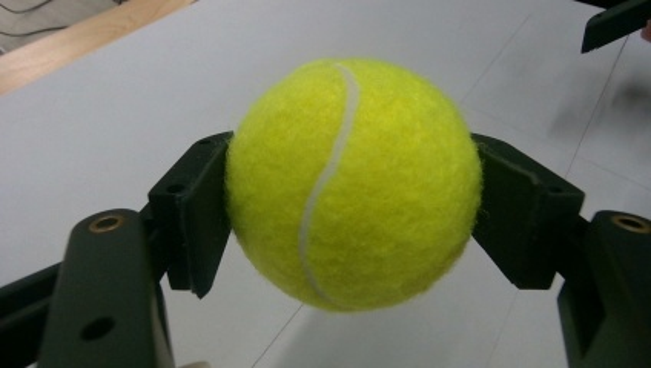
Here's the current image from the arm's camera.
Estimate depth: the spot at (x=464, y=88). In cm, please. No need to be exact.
roughly 29 centimeters

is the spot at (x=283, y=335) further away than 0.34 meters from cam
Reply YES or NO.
NO

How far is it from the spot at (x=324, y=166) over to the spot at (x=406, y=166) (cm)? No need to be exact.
roughly 2 centimeters

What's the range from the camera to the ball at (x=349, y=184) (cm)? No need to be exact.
roughly 7 centimeters

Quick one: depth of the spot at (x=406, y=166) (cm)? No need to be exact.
roughly 7 centimeters

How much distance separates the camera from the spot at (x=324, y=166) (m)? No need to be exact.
roughly 0.07 meters

